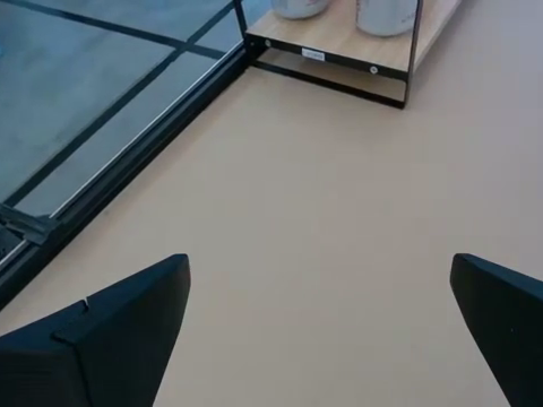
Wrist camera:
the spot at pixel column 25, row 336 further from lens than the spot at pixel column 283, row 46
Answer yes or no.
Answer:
No.
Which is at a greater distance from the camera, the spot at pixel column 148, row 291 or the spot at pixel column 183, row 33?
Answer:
The spot at pixel column 183, row 33.
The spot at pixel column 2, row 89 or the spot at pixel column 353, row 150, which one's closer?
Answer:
The spot at pixel column 353, row 150.
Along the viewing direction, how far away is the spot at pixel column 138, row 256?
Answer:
0.335 m.
